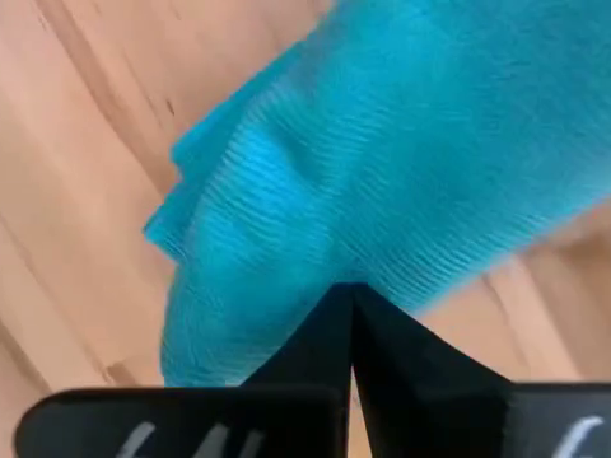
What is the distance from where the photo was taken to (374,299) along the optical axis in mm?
93

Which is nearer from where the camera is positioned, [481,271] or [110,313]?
[481,271]

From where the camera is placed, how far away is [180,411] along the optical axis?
0.116ft

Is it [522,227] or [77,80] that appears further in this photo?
[77,80]

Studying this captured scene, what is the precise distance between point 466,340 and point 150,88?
127 mm

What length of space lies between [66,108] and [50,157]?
0.02 meters

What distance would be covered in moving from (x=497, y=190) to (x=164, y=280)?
0.12m

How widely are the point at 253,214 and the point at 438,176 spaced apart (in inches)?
1.96

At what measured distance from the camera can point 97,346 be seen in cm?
18.2

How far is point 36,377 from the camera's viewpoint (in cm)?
20.4

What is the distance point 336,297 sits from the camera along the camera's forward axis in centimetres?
9.5

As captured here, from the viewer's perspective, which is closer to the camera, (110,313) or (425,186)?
(425,186)

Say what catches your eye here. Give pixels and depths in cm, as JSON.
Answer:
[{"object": "teal cloth", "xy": [410, 166], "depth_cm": 10.7}]

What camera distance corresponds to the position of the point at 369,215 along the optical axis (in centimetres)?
11.0

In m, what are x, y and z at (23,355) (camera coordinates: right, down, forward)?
(-0.137, 0.062, 0.202)

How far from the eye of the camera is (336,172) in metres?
0.11

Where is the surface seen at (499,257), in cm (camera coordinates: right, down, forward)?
(5.1, 0.8, 10.8)

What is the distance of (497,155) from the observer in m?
0.10
